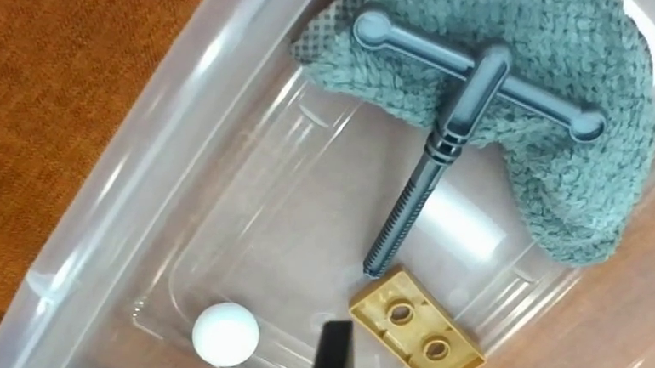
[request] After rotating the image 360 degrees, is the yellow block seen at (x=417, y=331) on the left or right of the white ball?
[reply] right
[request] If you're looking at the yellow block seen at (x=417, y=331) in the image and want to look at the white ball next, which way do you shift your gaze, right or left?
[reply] left
